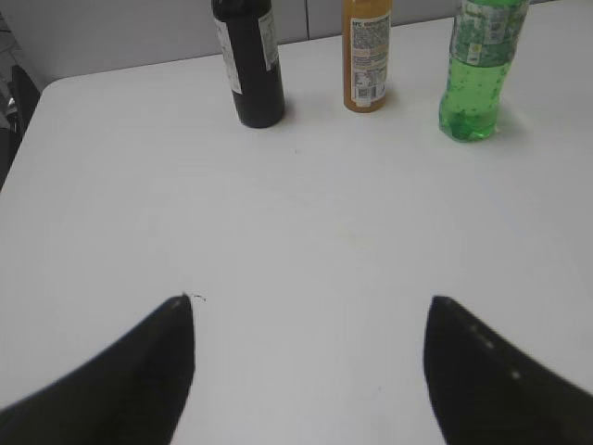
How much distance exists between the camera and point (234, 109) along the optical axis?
58.6 cm

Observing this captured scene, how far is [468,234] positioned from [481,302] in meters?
0.071

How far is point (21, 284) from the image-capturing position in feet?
1.402

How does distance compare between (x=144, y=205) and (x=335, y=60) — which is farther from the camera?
(x=335, y=60)

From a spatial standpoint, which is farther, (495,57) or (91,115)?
(91,115)

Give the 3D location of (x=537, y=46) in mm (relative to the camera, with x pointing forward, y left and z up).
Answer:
(612, -318, 217)

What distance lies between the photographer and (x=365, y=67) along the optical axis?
49.3cm

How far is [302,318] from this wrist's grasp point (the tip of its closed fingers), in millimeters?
271

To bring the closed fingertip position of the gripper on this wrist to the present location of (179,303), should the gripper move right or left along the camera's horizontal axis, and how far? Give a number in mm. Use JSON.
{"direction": "left", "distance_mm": 32}

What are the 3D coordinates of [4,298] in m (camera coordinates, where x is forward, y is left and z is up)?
(0.417, 0.269, -0.081)

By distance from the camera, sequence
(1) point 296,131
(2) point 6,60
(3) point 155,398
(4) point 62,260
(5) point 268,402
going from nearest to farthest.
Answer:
(3) point 155,398 → (5) point 268,402 → (4) point 62,260 → (1) point 296,131 → (2) point 6,60

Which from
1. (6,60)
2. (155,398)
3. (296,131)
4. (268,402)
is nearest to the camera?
(155,398)

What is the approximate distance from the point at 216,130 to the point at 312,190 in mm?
161

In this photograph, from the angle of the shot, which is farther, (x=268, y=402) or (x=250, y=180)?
(x=250, y=180)

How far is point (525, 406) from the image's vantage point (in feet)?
0.237

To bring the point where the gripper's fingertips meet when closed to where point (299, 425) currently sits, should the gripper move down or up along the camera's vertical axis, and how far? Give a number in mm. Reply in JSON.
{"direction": "down", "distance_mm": 123}

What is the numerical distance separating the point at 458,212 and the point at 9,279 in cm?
43.0

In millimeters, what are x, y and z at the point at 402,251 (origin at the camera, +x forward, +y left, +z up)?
(419, -95, -39)

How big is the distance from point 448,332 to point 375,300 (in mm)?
292

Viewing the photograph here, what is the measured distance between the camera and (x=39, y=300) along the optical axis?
16.30 inches

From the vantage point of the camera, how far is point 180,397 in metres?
0.108

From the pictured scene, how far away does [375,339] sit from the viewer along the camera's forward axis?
0.367 meters

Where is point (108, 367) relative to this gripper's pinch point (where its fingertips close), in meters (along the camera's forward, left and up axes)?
(-0.038, 0.036, 0.004)

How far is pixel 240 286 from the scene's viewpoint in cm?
41.0

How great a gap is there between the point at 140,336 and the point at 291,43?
643 mm

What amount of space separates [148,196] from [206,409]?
242 mm

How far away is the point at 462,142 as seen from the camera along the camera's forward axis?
1.635 ft
